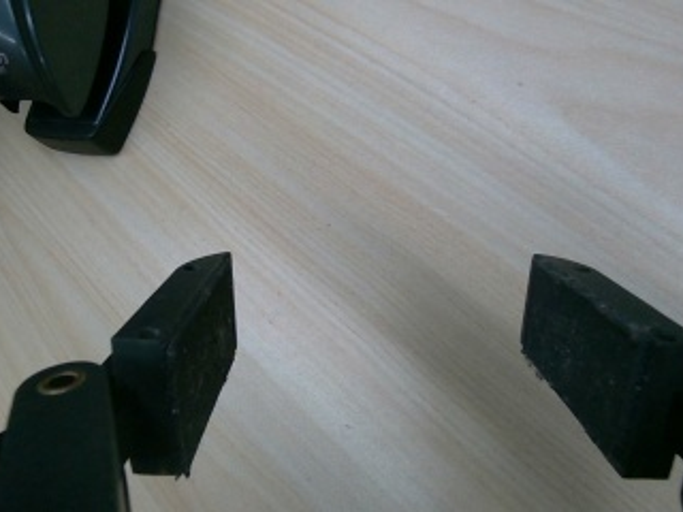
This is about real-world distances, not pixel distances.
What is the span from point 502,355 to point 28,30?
0.624 feet

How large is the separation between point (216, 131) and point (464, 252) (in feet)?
0.371

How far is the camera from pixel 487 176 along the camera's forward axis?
0.156 meters

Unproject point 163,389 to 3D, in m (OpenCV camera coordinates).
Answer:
(-0.026, 0.019, 0.067)

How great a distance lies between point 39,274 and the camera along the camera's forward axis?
0.690ft

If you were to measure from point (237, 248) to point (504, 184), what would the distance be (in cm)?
10.0

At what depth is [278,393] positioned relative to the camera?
0.541 feet

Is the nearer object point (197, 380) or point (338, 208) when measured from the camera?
point (197, 380)

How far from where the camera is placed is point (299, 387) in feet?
0.533

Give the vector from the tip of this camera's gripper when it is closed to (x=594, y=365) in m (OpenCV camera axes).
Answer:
(0.034, 0.012, -0.035)

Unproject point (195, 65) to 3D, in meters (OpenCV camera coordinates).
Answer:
(-0.064, -0.084, 0.203)

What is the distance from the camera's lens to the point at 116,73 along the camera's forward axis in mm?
194

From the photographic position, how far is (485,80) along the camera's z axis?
0.532 ft

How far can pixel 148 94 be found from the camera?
0.209 meters

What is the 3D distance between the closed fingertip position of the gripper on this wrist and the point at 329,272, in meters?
0.056

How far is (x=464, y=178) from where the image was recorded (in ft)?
0.519

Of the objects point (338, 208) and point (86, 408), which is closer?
point (86, 408)

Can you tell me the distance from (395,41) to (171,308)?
14.3 cm

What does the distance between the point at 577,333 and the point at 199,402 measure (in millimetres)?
67

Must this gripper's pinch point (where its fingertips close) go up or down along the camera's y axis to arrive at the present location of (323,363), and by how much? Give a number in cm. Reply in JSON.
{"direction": "down", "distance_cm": 3.1}

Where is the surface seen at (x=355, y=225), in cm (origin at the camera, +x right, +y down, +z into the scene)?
(0.5, -1.1, 16.7)

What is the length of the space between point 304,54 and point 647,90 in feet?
0.402

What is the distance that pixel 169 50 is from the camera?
0.210m

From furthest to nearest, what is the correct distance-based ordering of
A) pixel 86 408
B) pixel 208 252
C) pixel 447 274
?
pixel 208 252 → pixel 447 274 → pixel 86 408

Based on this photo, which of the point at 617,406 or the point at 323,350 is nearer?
the point at 617,406

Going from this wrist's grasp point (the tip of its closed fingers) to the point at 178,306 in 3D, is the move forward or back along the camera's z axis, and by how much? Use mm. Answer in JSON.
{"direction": "back", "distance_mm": 36}

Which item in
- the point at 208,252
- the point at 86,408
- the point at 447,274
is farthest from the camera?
the point at 208,252
